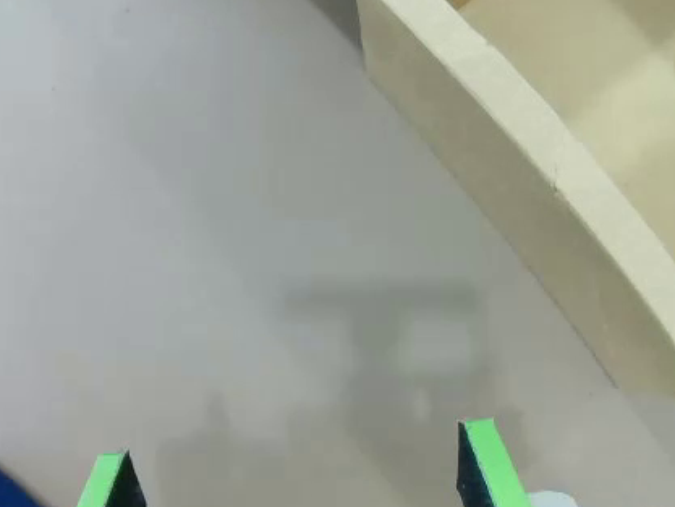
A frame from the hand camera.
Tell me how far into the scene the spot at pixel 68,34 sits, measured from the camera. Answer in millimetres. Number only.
281
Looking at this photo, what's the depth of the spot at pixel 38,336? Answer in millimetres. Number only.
258
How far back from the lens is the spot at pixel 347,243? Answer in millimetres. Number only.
255
